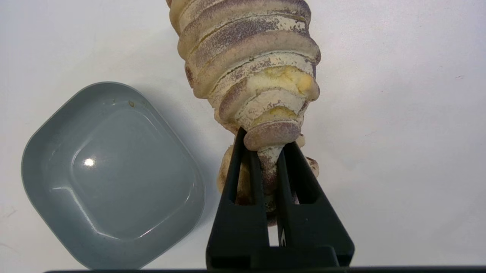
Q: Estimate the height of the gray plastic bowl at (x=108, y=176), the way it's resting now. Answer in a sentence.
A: It stands 22 mm high.
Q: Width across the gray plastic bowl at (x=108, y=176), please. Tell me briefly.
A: Around 126 mm across.
